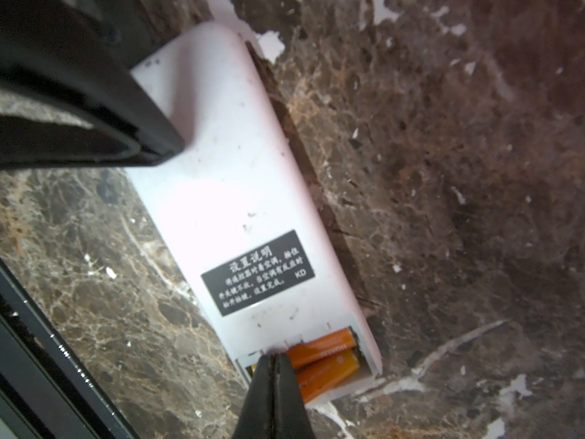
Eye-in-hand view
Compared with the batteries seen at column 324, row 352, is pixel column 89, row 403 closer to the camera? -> no
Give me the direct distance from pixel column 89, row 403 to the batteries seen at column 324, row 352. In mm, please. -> about 124 mm
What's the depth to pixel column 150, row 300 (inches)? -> about 4.1 in
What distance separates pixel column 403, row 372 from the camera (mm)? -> about 114 mm
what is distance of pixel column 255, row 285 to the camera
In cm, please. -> about 8.4 cm
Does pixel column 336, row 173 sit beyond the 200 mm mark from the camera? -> no
